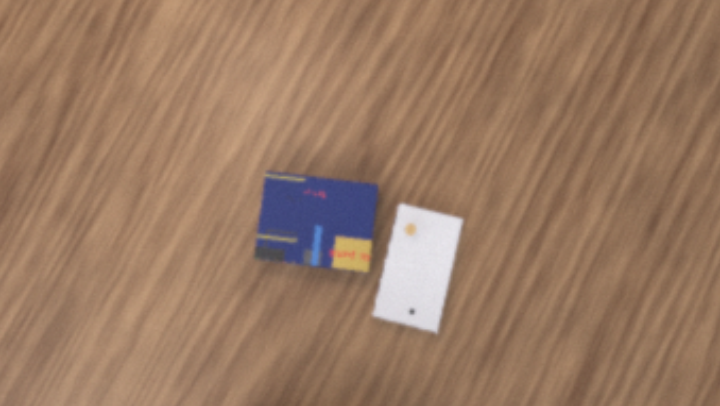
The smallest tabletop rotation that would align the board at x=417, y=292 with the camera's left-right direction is 76°.
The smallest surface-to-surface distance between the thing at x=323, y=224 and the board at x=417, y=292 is 13 mm.
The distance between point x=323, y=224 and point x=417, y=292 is 104 mm.
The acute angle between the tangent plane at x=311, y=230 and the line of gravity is 90°.
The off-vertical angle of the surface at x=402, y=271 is 89°.
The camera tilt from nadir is 7°.
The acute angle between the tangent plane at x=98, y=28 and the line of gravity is 90°.
